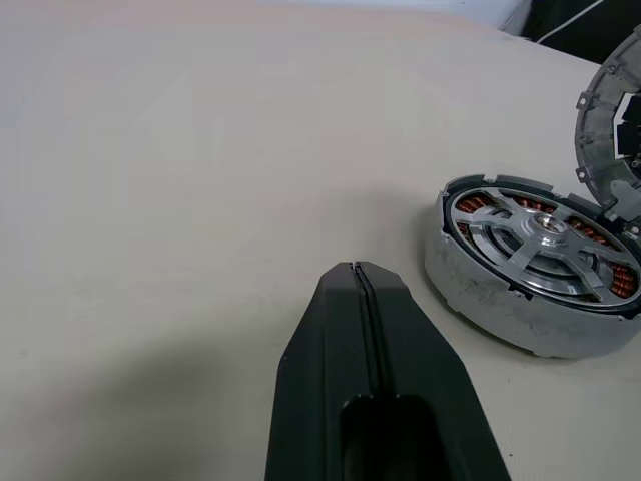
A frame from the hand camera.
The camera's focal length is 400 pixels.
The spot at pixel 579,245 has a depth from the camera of 6.4 inches.
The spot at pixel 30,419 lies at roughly 4.1 inches from the camera.
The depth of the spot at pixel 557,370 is 5.8 inches.
